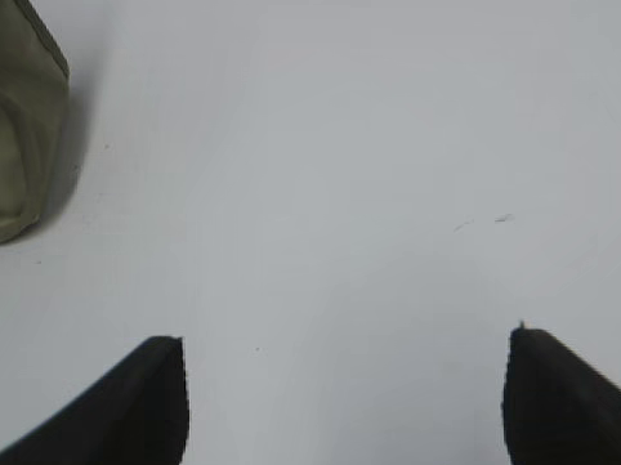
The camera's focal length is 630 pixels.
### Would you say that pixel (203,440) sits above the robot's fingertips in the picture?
No.

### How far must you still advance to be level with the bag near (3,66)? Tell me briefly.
Around 30.9 centimetres to go.

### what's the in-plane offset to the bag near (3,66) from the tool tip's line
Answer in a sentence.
Correction is 20.5 centimetres to the left and 1.5 centimetres up.

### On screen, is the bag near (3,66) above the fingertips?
Yes.

